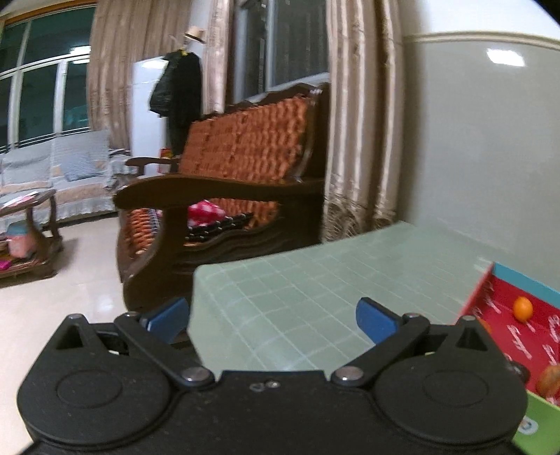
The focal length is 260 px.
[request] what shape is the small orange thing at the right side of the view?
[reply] It looks round, like a small ball.
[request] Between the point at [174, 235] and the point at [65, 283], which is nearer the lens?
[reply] the point at [174, 235]
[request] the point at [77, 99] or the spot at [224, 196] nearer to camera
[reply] the spot at [224, 196]
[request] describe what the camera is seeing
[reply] A black gripper with blue-tipped fingers faces a pale green table with a red-lined box of small round items at the right, with a dark wooden bench with woven-looking orange-brown upholstery, curtains and a seating area behind.
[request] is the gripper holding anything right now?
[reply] No, nothing between the fingers.
